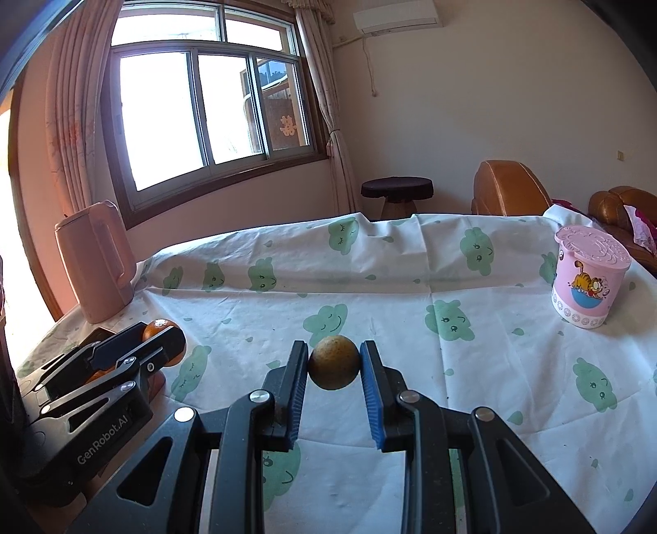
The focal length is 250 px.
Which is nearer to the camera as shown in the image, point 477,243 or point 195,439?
point 195,439

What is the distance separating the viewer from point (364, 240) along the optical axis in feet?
1.02

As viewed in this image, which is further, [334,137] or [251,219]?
[334,137]

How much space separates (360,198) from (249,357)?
2288 mm

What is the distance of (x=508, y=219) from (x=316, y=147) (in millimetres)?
2121

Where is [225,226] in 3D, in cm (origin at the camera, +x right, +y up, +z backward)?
(-62.8, 33.1, -137.5)

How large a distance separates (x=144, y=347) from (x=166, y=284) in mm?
333

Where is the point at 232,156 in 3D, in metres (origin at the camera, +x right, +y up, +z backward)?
(-0.659, 0.841, -1.432)

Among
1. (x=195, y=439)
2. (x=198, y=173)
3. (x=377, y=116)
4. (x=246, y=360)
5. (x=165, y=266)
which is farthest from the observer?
(x=377, y=116)

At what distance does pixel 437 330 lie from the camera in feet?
0.71

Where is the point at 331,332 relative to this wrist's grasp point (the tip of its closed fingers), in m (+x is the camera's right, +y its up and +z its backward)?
(-0.001, -0.012, -0.117)

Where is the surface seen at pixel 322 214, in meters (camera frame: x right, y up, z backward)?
(-0.082, 0.605, -2.180)

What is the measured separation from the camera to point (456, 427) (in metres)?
0.06

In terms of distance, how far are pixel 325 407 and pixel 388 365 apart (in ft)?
0.20

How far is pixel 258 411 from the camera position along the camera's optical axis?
0.07 meters

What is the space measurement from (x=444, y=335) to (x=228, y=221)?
1.44 m

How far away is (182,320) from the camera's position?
0.954ft

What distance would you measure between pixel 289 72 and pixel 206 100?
38.30 inches

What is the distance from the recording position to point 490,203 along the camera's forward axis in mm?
1083

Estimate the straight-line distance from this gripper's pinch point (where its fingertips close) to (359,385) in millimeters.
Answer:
72

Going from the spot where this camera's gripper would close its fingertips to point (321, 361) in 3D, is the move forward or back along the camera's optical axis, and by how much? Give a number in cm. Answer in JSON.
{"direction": "back", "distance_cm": 1.8}

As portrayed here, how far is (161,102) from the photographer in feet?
2.92

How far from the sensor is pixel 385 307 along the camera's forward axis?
0.27 m

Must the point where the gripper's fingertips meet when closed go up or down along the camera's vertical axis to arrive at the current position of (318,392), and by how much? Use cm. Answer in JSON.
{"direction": "down", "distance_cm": 4.9}

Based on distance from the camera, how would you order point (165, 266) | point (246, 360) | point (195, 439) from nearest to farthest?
1. point (195, 439)
2. point (246, 360)
3. point (165, 266)

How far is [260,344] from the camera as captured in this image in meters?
0.24

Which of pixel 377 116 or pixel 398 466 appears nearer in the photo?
pixel 398 466
